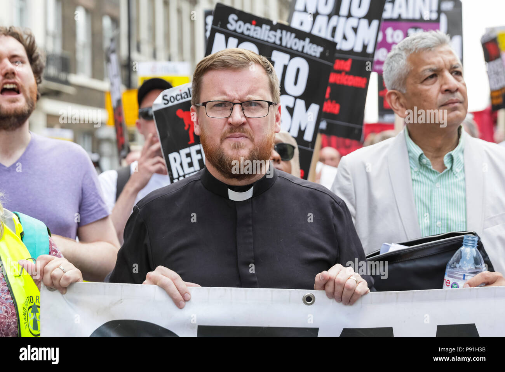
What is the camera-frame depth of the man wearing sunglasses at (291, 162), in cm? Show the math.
Edges: (283, 131), (287, 172)
Real size across the view ~ 28.1 cm
Size in the image = sqrt((287 - 283)**2 + (172 - 131)**2) = 41 px
Focal length ~ 570 px
Depth = focal length * real size / size in the image = 570 * 28.1 / 41 = 390.7 cm
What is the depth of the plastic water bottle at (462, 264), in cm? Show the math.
Edges: (476, 235), (444, 288)
Real size across the view ~ 28.6 cm
Size in the image = sqrt((476 - 444)**2 + (288 - 235)**2) = 62 px
Depth = focal length * real size / size in the image = 570 * 28.6 / 62 = 262.9 cm
